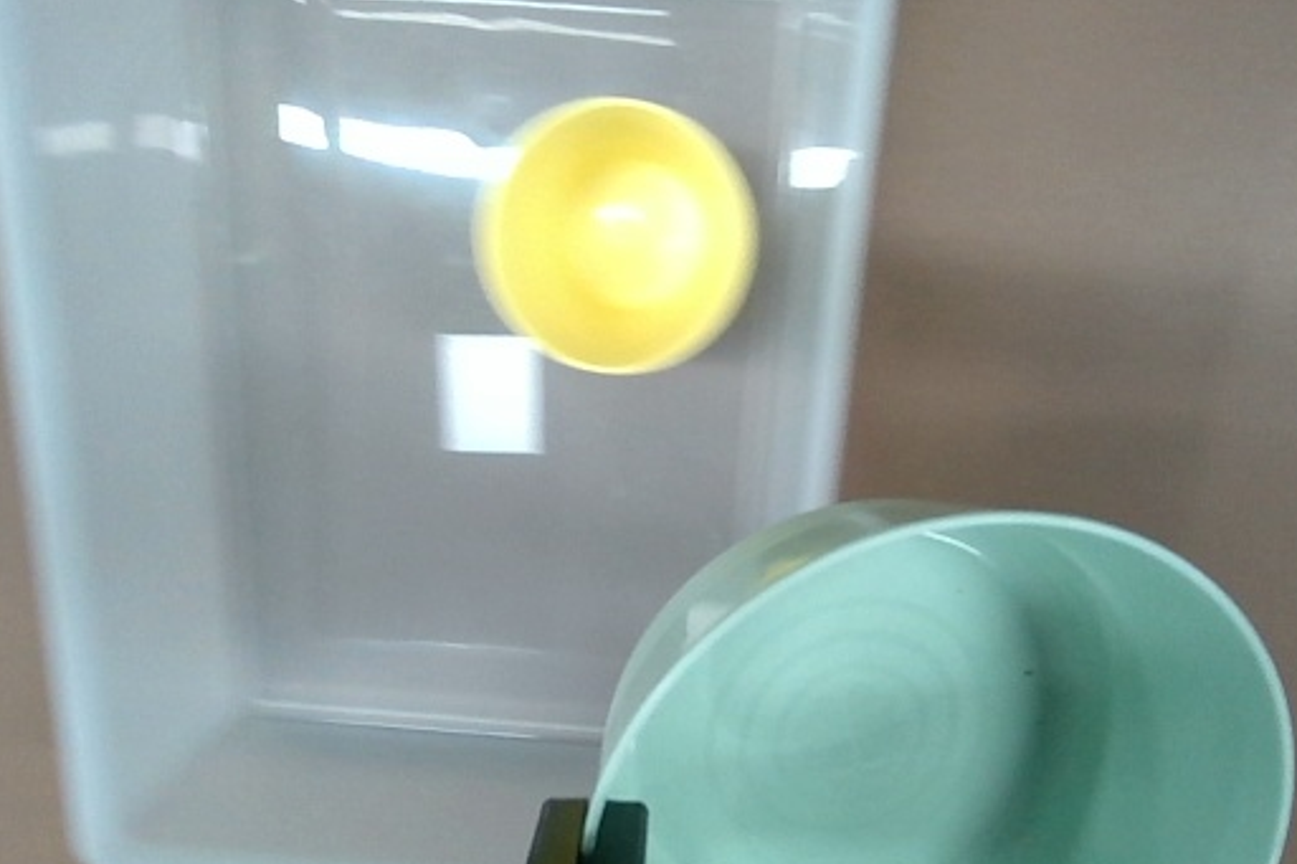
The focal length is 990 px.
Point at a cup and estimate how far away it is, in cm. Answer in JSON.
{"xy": [614, 236], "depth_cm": 33.9}
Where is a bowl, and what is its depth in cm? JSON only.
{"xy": [951, 768], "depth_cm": 19.2}
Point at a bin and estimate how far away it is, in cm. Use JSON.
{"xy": [117, 540], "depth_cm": 33.8}
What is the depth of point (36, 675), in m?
0.426
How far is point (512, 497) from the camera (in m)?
0.393
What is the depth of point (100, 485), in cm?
32.6
